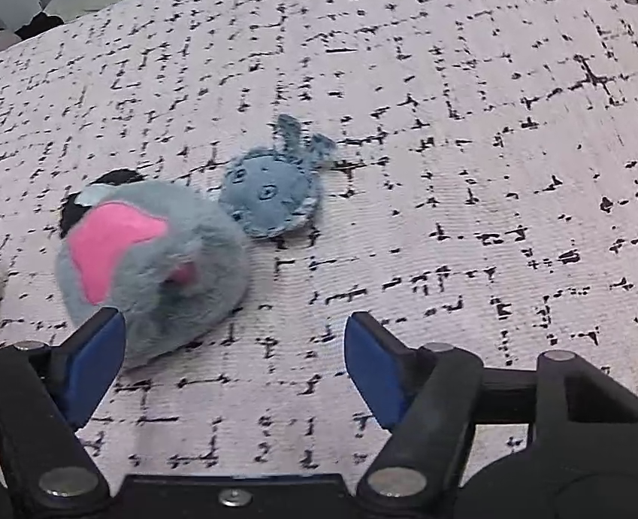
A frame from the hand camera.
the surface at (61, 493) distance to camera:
5.3 cm
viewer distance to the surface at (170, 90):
41.0 cm
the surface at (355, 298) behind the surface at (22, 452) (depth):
20.4 cm
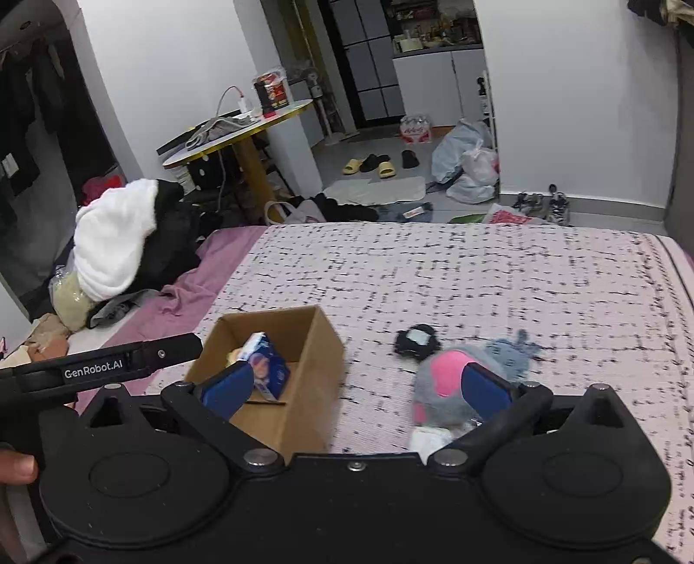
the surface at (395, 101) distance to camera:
283.0 cm
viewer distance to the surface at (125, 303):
71.1 cm
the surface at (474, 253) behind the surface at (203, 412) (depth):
45.3 cm
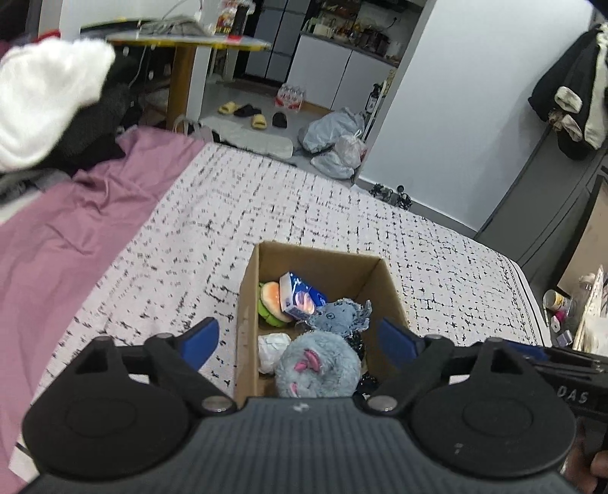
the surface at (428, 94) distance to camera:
118.6 cm
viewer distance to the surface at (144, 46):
82.4 cm
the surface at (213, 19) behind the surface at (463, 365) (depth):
64.5 cm
